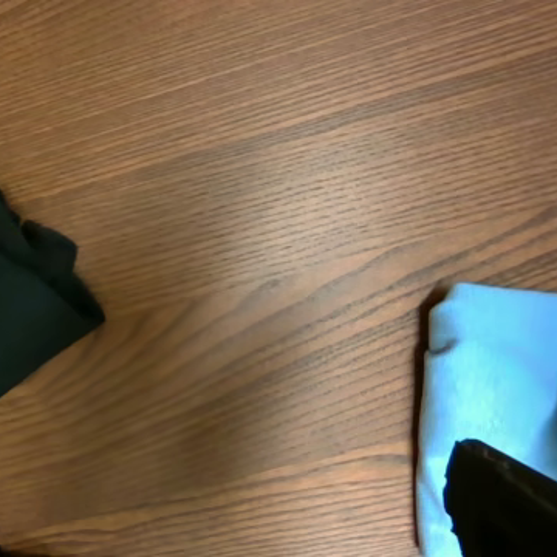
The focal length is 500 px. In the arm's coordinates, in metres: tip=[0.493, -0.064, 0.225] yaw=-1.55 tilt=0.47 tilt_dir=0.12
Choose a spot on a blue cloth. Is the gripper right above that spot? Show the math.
Blue cloth: at (523, 358)
Where the gripper would land: (226, 335)
Error right in the image: about 0.173 m
Error up in the image: about -0.009 m
Image right, in the arm's axes = (cos(yaw), sin(yaw)) = (cos(-1.55), sin(-1.55)) = (0.021, -1.000)
Image up, in the arm's axes = (-sin(yaw), cos(yaw)) = (1.000, 0.021)
Move = error right * image right + error up * image up = 0.173 * (0.021, -1.000) + (-0.009) * (1.000, 0.021) = (-0.005, -0.173) m
Goal = tip + move = (0.493, -0.064) + (-0.005, -0.173) = (0.488, -0.237) m
Distance to move = sqrt((-0.005)^2 + (-0.173)^2) = 0.173 m
Lined up (within 0.02 m)? 0.173 >= 0.02, so no
